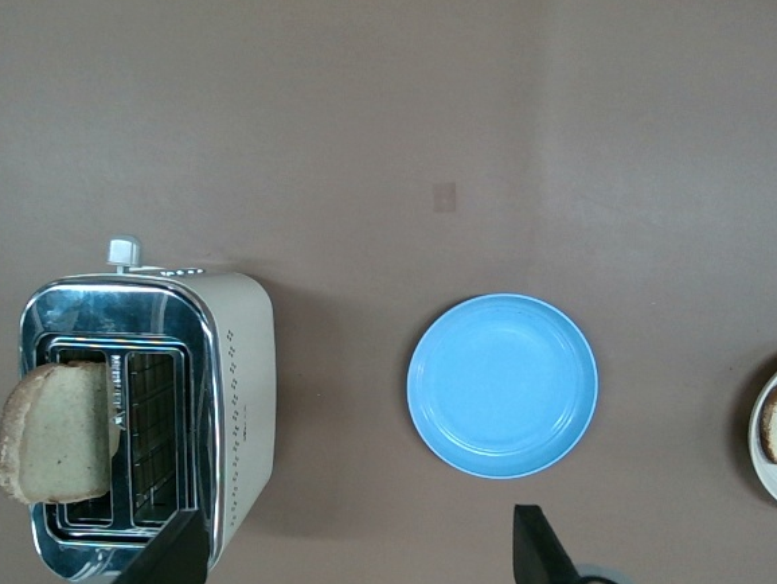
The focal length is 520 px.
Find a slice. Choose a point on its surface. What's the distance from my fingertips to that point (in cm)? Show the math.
Where the fingertips would meet: pixel (362, 519), depth: about 16.4 cm
Slice: pixel (55, 432), depth: about 36.2 cm
Forward = object depth - fingertip depth = 36.2 - 16.4 = 19.8 cm
Right of the fingertips: about -22.8 cm
Down from the fingertips: about 1.5 cm
Total distance = sqrt(forward^2 + right^2 + down^2) = sqrt(19.8^2 + (-22.8)^2 + 1.5^2) = 30.2 cm
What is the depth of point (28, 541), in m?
0.603
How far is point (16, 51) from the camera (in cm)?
53.1
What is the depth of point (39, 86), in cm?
53.5
